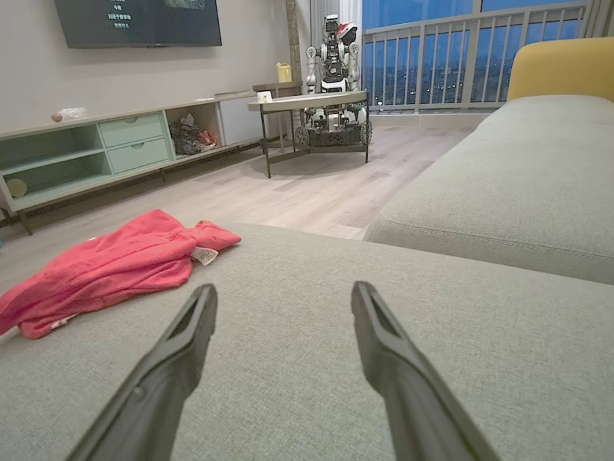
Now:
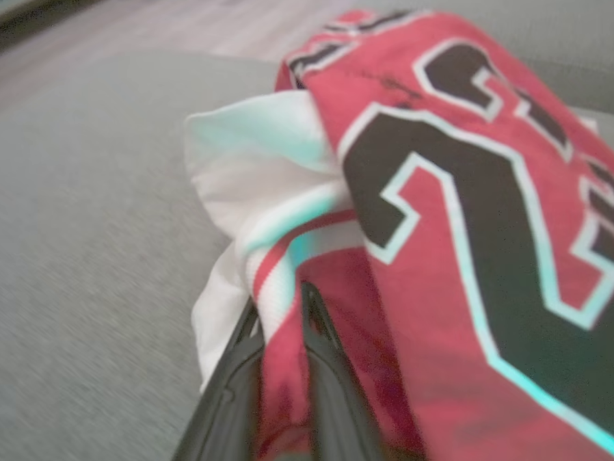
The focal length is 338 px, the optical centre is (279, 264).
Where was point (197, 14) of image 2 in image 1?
[254, 195]
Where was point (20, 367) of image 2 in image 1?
hidden
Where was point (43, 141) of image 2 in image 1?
hidden
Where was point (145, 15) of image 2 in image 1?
[214, 193]
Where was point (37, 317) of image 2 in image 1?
hidden
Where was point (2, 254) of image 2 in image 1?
[151, 346]
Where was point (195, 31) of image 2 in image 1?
[252, 207]
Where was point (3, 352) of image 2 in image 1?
hidden
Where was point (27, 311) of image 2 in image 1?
hidden
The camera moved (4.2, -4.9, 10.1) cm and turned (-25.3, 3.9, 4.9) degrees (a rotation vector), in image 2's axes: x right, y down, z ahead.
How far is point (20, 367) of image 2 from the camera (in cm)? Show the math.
Same point in image 1: hidden, so can't triangulate
Estimated depth ≈ 17.1 cm
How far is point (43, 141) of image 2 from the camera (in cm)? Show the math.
Same point in image 1: hidden, so can't triangulate
Estimated depth ≈ 32.6 cm
